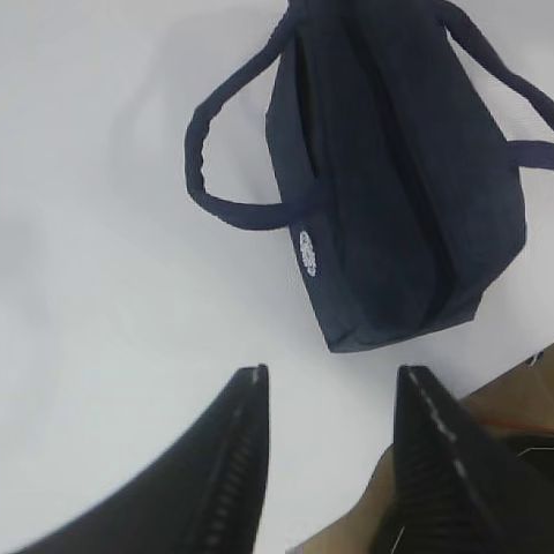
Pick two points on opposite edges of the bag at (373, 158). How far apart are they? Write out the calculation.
Physical span ≈ 19.3 cm
Endpoints: (261, 51), (495, 276)
Apparent span = √((495 - 261)² + (276 - 51)²) = 325 px
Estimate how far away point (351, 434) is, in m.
0.438
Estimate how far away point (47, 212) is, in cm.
48.8
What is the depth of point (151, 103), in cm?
52.3
